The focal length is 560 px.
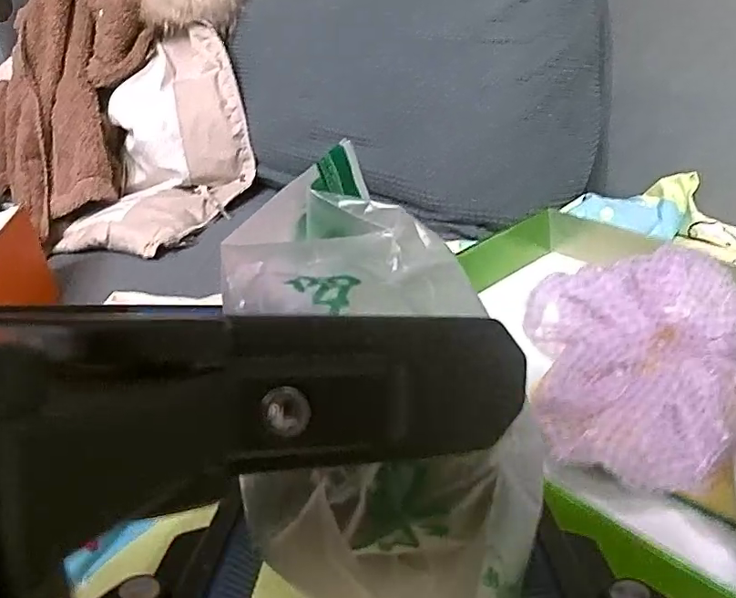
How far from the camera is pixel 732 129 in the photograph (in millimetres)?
445

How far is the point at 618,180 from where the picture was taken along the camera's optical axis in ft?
1.829

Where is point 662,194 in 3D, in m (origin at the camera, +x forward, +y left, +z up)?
(0.511, -0.299, 0.112)

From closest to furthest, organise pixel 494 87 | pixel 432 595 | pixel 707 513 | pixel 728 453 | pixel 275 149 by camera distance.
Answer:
pixel 432 595
pixel 728 453
pixel 707 513
pixel 494 87
pixel 275 149

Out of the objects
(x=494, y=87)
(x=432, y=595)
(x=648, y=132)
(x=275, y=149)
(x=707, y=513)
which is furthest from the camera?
(x=275, y=149)

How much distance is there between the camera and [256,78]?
2.119 ft

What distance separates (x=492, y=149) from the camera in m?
0.465

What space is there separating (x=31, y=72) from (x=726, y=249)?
35.70 inches

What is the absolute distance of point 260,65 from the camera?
24.99 inches

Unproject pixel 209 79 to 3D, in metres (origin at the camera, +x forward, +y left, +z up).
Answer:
(0.660, 0.203, 0.282)

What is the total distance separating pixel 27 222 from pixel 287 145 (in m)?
0.303

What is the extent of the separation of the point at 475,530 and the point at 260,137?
63.8 cm

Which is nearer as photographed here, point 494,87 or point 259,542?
point 259,542

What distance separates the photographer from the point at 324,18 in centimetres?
54.8

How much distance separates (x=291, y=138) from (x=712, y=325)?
1.669 feet

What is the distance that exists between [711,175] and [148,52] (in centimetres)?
69.1

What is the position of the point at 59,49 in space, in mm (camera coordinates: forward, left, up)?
(676, 451, 373)

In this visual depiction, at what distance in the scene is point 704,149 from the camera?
1.556ft

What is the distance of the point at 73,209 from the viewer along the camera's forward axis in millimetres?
651

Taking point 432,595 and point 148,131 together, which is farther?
point 148,131

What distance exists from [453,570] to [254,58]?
2.219 ft

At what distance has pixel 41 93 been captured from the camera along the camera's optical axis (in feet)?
2.186

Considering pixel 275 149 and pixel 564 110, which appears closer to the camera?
pixel 564 110
